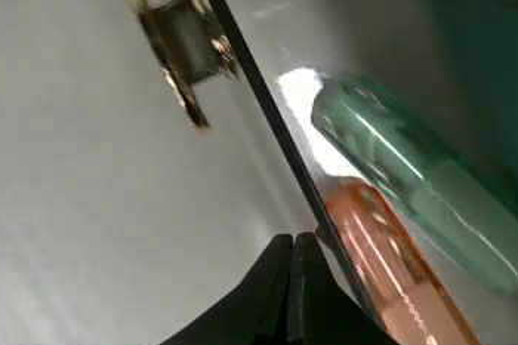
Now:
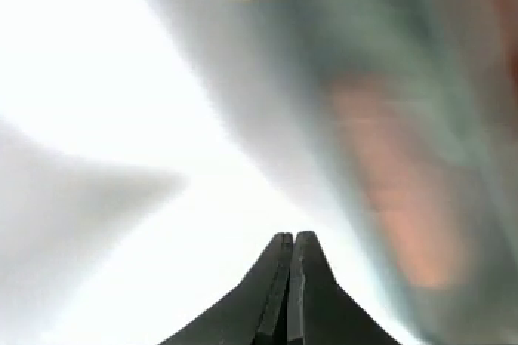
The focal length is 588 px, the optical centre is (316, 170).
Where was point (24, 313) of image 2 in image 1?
[194, 272]
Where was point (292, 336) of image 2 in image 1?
on the gripper
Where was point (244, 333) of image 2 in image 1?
on the gripper
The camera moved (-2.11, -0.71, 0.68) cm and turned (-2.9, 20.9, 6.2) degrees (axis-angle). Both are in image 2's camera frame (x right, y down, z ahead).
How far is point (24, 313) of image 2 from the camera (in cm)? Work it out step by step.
In image 1: (194, 272)
Lens distortion: small
Without the rotation = (194, 272) rotated by (2.9, -20.9, -6.2) degrees = (-45, 282)
Disparity in x = -45 − 24 = -69 px
Pixels from centre = -45 − 316 = -361 px
Depth = (focal length × move right − pixels from centre × move ahead) / disparity = (588 × (-2.11) − (-361) × 0.68) / (-69) = (-1240.68 − (-245.48)) / (-69) = -995.2 / (-69) = 14.4 cm
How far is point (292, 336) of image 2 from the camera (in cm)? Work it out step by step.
In image 1: it moves with the camera, so can't triangulate
Depth by eye ≈ 8.4 cm
